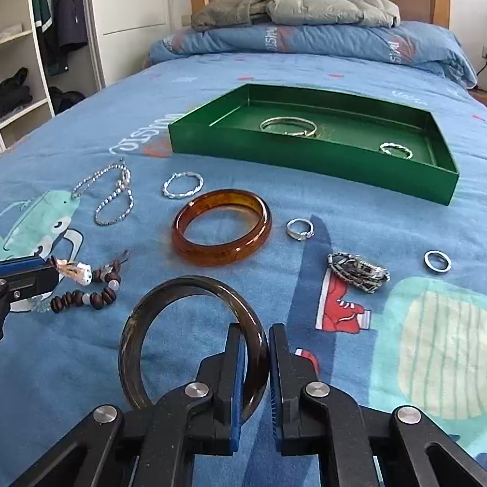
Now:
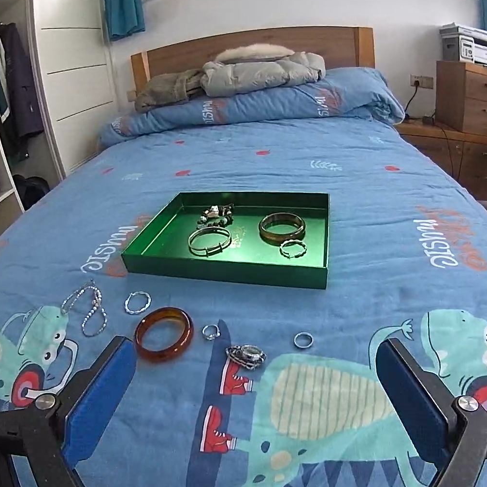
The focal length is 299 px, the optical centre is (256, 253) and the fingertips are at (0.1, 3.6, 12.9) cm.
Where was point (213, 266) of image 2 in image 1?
[299, 147]
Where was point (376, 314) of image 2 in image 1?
out of view
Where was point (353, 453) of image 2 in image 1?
out of view
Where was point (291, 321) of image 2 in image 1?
[415, 233]
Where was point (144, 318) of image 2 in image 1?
[192, 201]
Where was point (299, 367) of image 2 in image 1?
[437, 299]
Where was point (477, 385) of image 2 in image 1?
out of view
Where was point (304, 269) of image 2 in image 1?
[428, 170]
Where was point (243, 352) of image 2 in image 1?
[358, 263]
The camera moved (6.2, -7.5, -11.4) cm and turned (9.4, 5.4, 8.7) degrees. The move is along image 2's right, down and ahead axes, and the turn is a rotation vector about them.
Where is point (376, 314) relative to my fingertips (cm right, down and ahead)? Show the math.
Same point in image 1: out of view, so can't triangulate
Estimated depth: about 32.5 cm
Right of the camera: about 14.1 cm
Down from the camera: about 7.1 cm
From the fingertips = (right, down, depth) - fingertips = (14.1, 7.1, 32.5) - (0.1, 3.6, 12.9) = (14.0, 3.5, 19.6) cm
If I closed now, would that point be between the fingertips? no
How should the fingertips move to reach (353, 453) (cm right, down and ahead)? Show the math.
Same point in image 1: out of view, so can't triangulate
Estimated depth: about 20.4 cm
Right of the camera: about 8.3 cm
Down from the camera: about 17.2 cm
From the fingertips = (right, down, depth) - fingertips = (8.3, 17.2, 20.4) - (0.1, 3.6, 12.9) = (8.2, 13.6, 7.5) cm
If I closed now, would that point be between the fingertips? no
